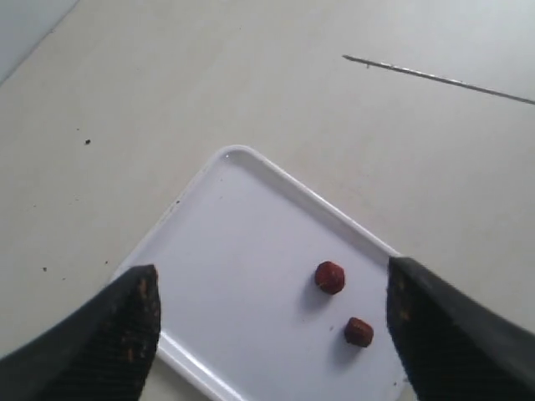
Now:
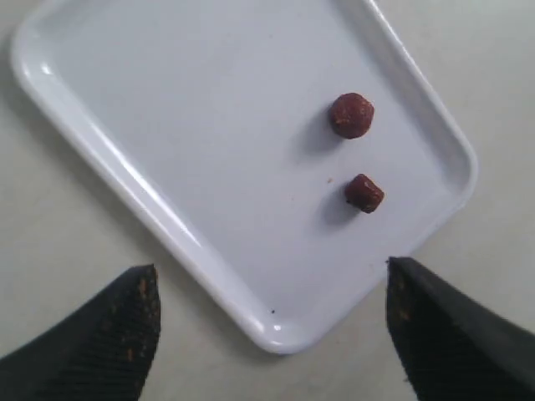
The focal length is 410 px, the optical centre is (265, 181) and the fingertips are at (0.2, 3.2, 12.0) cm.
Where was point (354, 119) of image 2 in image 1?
[331, 280]
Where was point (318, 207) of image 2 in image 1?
[328, 350]
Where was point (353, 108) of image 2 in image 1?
[327, 272]
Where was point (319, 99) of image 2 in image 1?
[306, 271]
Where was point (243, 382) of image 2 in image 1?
out of view
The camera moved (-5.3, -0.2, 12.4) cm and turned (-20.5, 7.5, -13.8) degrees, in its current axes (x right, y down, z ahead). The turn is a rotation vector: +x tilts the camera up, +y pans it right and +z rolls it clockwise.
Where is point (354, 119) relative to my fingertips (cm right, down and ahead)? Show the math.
Same point in image 1: (331, 280)
Lens distortion: small
Without the rotation = (331, 280) rotated by (20.5, -7.5, 13.8) degrees = (269, 138)
Parallax in x = 269 - 354 = -85 px
Pixels from centre = 269 - 265 = 4 px
Depth = (focal length · move right - pixels from centre · move ahead) / parallax = (410 · (-5.3) - 4 · 12.4) / (-85) = (-2173 - 49.6) / (-85) = -2222.6 / (-85) = 26.1 cm
Right of the camera = (x - centre x) · depth / focal length = (354 - 265) · 26.1 / 410 = 5.7 cm
Down from the camera = (y - centre y) · depth / focal length = (119 - 181) · 26.1 / 410 = -3.9 cm
Offset = (right, down, depth) - fingertips = (5.7, -3.9, 26.1) - (0.2, 3.2, 12.0) = (5.5, -7.1, 14.1) cm
Between the fingers? no
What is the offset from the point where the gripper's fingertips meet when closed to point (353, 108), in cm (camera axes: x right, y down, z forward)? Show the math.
Same point in image 1: (327, 272)
Lens distortion: small
Without the rotation = (327, 272) rotated by (20.5, -7.5, 13.8) degrees = (267, 130)
Parallax in x = 267 - 353 = -86 px
Pixels from centre = 267 - 265 = 2 px
Depth = (focal length · move right - pixels from centre · move ahead) / parallax = (410 · (-5.3) - 2 · 12.4) / (-86) = (-2173 - 24.8) / (-86) = -2197.8 / (-86) = 25.6 cm
Right of the camera = (x - centre x) · depth / focal length = (353 - 265) · 25.6 / 410 = 5.5 cm
Down from the camera = (y - centre y) · depth / focal length = (108 - 181) · 25.6 / 410 = -4.6 cm
Offset = (right, down, depth) - fingertips = (5.5, -4.6, 25.6) - (0.2, 3.2, 12.0) = (5.3, -7.8, 13.6) cm
Between the fingers? no
